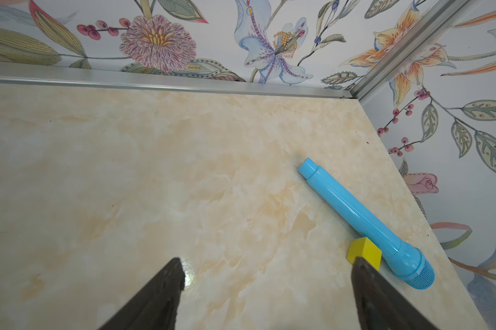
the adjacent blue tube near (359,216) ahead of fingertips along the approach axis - 15.8 cm
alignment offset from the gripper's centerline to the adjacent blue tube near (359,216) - right by 12.8 cm and down by 11.7 cm
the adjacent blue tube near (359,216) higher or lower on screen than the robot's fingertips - higher
